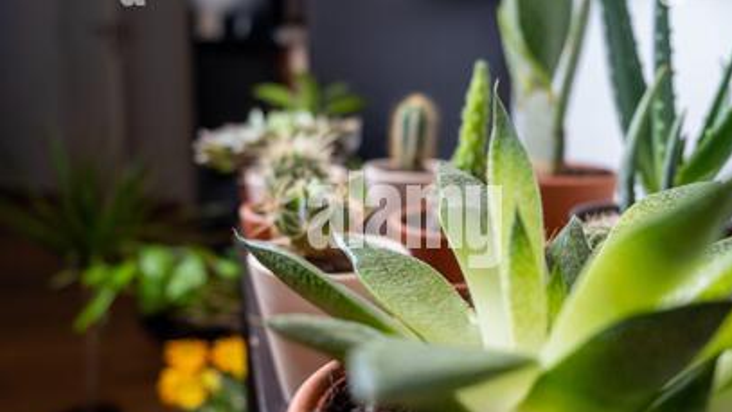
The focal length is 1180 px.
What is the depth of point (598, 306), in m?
0.288
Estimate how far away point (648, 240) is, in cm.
26.9
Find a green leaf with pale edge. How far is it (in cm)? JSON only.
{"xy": [619, 373], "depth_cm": 28.2}
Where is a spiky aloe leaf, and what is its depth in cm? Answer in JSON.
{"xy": [641, 263], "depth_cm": 27.5}
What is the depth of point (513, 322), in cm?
31.3
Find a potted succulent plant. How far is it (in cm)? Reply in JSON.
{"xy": [466, 161], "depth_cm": 55.6}
